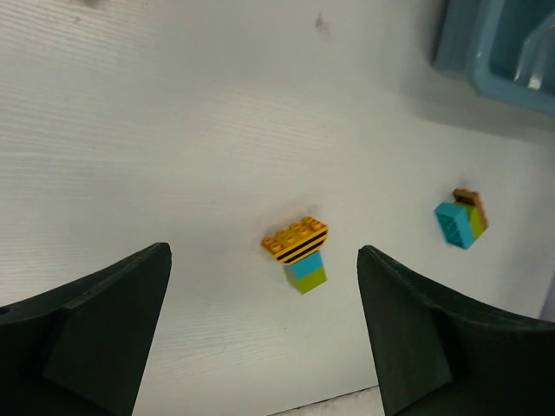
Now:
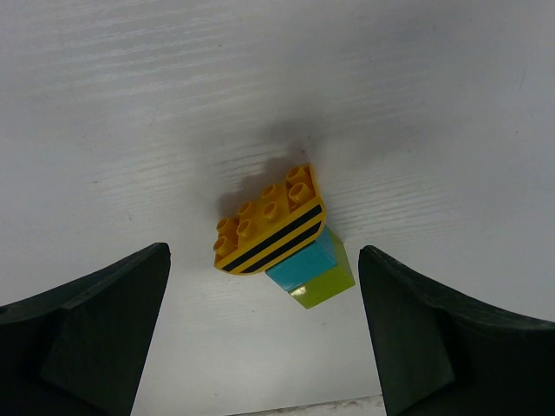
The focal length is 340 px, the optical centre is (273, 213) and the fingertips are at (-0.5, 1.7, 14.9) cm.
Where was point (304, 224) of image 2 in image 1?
[317, 239]
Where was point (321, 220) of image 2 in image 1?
[324, 239]
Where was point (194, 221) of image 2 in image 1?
[251, 238]
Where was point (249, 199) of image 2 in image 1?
[284, 229]
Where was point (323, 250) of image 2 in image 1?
[319, 257]
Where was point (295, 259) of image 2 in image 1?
[307, 259]
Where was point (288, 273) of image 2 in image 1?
[301, 267]
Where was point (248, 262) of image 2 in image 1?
[288, 256]
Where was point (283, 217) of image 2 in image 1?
[309, 234]
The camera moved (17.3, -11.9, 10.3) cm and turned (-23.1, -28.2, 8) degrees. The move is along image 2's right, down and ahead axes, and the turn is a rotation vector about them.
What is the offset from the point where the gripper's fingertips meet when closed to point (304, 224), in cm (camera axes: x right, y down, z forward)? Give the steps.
Match in image 1: (317, 239)
Lens distortion: small
With the camera's turn undone = (317, 239) rotated by (23.1, 28.2, -8) degrees = (521, 61)
Parallax in x = 521 - 304 = 217 px
Pixels from centre = 521 - 273 = 248 px
Depth = (focal length · move right - pixels from centre · move ahead) / parallax = (340 · 17.3 - 248 · 10.3) / 217 = (5882 - 2554.4) / 217 = 3327.6 / 217 = 15.3 cm
Right of the camera = (x - centre x) · depth / focal length = (304 - 273) · 15.3 / 340 = 1.4 cm
Down from the camera = (y - centre y) · depth / focal length = (224 - 213) · 15.3 / 340 = 0.5 cm
Offset = (right, down, depth) - fingertips = (1.4, 0.5, 15.3) - (-0.5, 1.7, 14.9) = (1.9, -1.2, 0.4) cm
If I closed now, would that point be between the fingertips? maybe
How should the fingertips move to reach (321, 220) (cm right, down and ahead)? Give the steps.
Match in image 1: (324, 239)
Lens distortion: small
With the camera's turn undone = (324, 239) rotated by (23.1, 28.2, -8) degrees = (533, 59)
Parallax in x = 533 - 321 = 212 px
Pixels from centre = 533 - 273 = 260 px
Depth = (focal length · move right - pixels from centre · move ahead) / parallax = (340 · 17.3 - 260 · 10.3) / 212 = (5882 - 2678) / 212 = 3204 / 212 = 15.1 cm
Right of the camera = (x - centre x) · depth / focal length = (321 - 273) · 15.1 / 340 = 2.1 cm
Down from the camera = (y - centre y) · depth / focal length = (220 - 213) · 15.1 / 340 = 0.3 cm
Offset = (right, down, depth) - fingertips = (2.1, 0.3, 15.1) - (-0.5, 1.7, 14.9) = (2.6, -1.4, 0.2) cm
If I closed now, would that point be between the fingertips? maybe
